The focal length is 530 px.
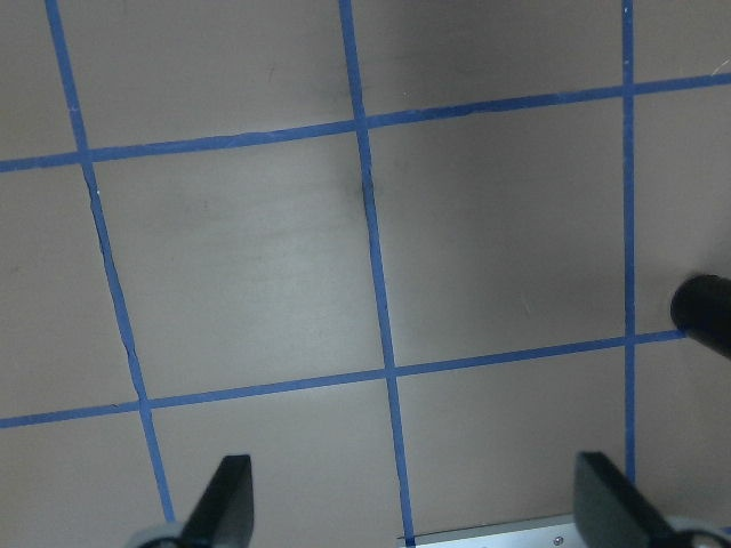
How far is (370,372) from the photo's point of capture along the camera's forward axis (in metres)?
0.517

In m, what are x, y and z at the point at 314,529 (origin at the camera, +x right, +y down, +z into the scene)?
(-0.059, 0.268, 0.553)

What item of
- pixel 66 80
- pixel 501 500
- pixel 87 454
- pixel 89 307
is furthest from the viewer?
pixel 501 500

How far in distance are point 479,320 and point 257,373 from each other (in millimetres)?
220

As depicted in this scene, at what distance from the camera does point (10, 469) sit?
20.44 inches

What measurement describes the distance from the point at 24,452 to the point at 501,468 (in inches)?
18.82

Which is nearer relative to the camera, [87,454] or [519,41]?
[519,41]

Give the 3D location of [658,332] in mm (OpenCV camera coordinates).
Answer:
(286, 59, 524)

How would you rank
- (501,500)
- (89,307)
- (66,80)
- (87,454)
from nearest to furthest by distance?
(66,80), (89,307), (87,454), (501,500)

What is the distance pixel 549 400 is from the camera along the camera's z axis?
0.534 meters

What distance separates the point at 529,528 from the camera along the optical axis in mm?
560

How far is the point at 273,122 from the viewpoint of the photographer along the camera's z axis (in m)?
0.459

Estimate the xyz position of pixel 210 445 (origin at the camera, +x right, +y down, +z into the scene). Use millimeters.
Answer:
(-159, 172, 525)

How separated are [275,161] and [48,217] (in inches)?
8.16

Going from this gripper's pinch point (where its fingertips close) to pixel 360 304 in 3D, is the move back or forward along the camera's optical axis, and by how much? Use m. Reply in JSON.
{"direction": "forward", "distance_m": 0.340}

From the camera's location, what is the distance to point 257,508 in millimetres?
544

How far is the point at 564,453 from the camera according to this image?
549mm

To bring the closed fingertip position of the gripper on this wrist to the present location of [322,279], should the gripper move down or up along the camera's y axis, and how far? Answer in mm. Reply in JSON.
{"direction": "up", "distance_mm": 53}

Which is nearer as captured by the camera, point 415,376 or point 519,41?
point 519,41

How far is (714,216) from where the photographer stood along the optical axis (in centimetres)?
50.0

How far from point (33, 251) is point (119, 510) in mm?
273

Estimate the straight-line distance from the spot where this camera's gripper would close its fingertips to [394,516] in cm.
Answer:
44.1

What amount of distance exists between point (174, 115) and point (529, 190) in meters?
0.321

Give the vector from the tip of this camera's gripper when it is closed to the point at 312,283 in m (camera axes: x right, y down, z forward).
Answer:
(-0.066, -0.049, 0.333)

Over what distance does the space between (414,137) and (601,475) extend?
0.379 meters

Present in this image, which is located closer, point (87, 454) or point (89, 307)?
point (89, 307)

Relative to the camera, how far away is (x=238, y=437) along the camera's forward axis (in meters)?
0.525
